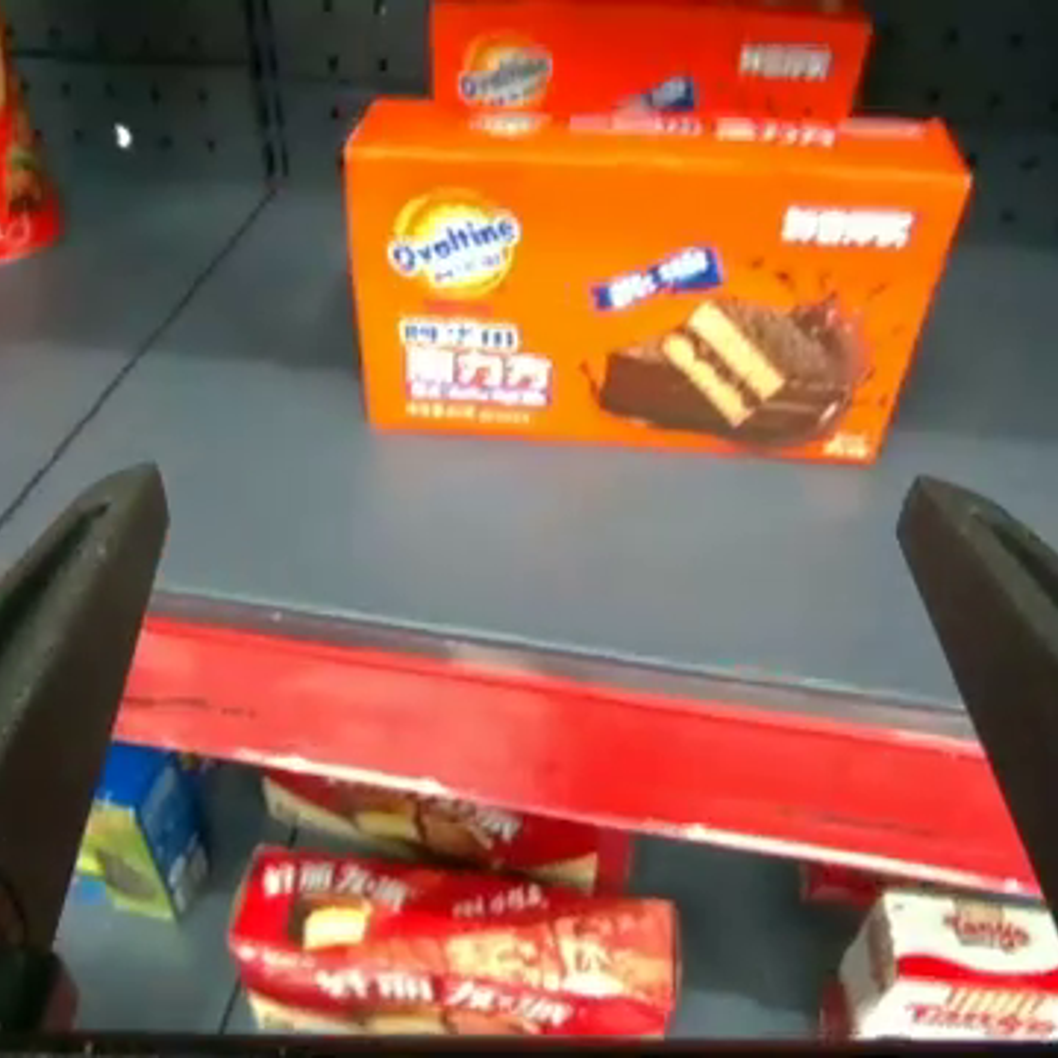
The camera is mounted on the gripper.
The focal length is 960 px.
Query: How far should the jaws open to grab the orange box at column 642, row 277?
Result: 110 millimetres.
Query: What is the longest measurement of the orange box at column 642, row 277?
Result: 185 millimetres.
